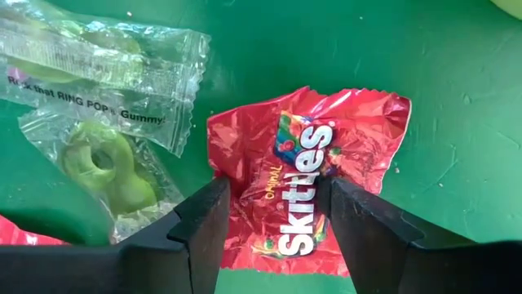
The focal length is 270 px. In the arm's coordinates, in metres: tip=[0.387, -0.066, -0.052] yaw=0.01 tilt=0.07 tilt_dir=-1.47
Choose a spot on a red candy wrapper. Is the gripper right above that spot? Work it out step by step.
Red candy wrapper: pixel (290, 139)
Spot straight below the gripper: (284, 190)
Offset right in the picture ≈ 0.002 m
Offset up in the picture ≈ 0.022 m
Picture right, in the arm's axes = (cos(yaw), sin(yaw)) = (cos(0.01), sin(0.01)) = (1.000, 0.010)
Picture up, in the arm's axes = (-sin(yaw), cos(yaw)) = (-0.010, 1.000)
Move = offset right × picture right + offset up × picture up = 0.002 × (1.000, 0.010) + 0.022 × (-0.010, 1.000) = (0.002, 0.022) m
Goal = tip + move = (0.387, -0.066) + (0.002, 0.022) = (0.389, -0.044) m
Length of the move = √(0.002² + 0.022²) = 0.022 m
Lined up (within 0.02 m)? 0.022 ≥ 0.02, so no
